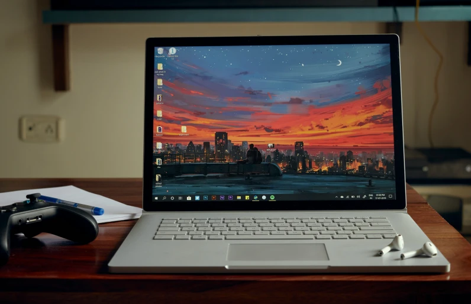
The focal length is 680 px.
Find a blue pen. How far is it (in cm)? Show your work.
Location: (74, 204)
Endpoints: (39, 197), (104, 212)
Size in the image = √((104 - 39)² + (212 - 197)²) = 67 px
Actual size ≈ 8.9 cm
Depth = focal length × actual size / size in the image = 680 × 8.9 / 67 = 90.3 cm
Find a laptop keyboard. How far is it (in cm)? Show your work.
Location: (274, 229)
Endpoints: (157, 229), (393, 229)
Size in the image = 393 - 157 = 236 px
Actual size ≈ 28.1 cm
Depth = focal length × actual size / size in the image = 680 × 28.1 / 236 = 81.0 cm
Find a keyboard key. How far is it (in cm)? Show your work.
Location: (269, 236)
Endpoints: (225, 236), (313, 236)
Size in the image = 313 - 225 = 88 px
Actual size ≈ 10.1 cm
Depth = focal length × actual size / size in the image = 680 × 10.1 / 88 = 78.0 cm
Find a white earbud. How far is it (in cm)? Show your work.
Location: (422, 251)
Endpoints: (400, 256), (436, 248)
Size in the image = √((436 - 400)² + (256 - 248)²) = 37 px
Actual size ≈ 3.9 cm
Depth = focal length × actual size / size in the image = 680 × 3.9 / 37 = 71.7 cm
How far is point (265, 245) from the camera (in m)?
0.76
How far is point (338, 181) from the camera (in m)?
0.88
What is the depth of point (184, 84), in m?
0.89
